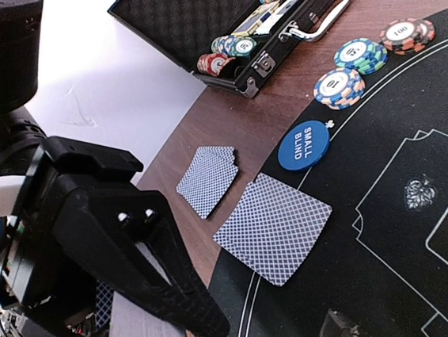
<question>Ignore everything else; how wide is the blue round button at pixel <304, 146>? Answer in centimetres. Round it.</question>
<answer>To grasp the blue round button at pixel <304, 146>, the gripper must open about 5 centimetres.</answer>
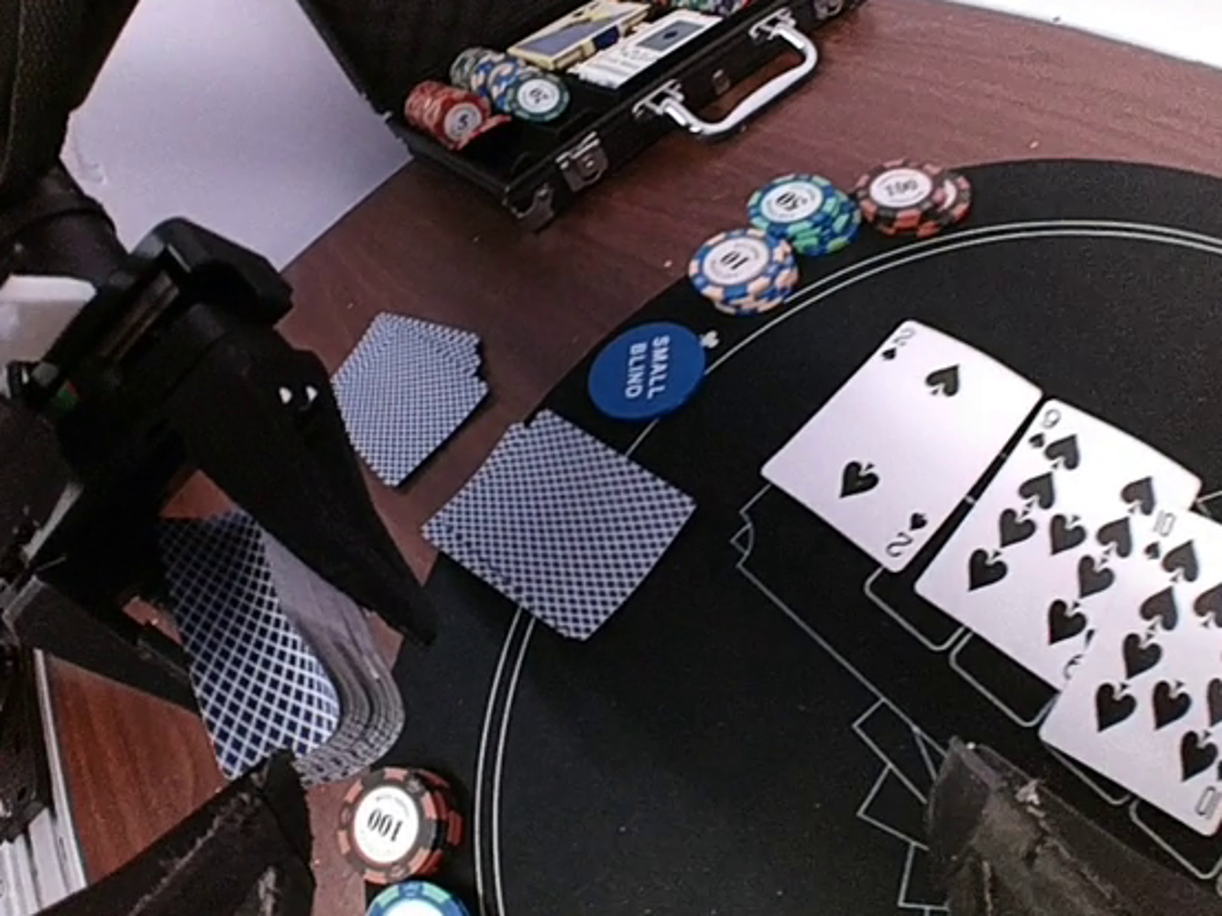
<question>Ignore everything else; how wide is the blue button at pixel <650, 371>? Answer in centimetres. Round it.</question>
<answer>To grasp the blue button at pixel <650, 371>, the gripper must open about 5 centimetres.</answer>
